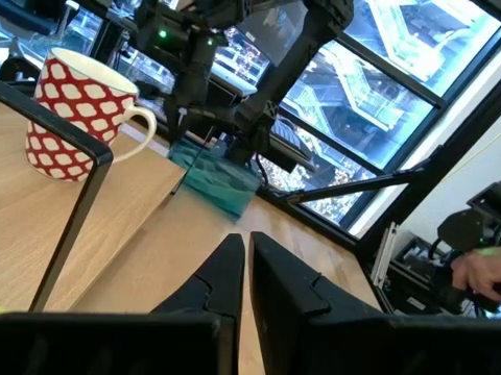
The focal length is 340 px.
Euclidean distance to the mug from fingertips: 21.7 cm.
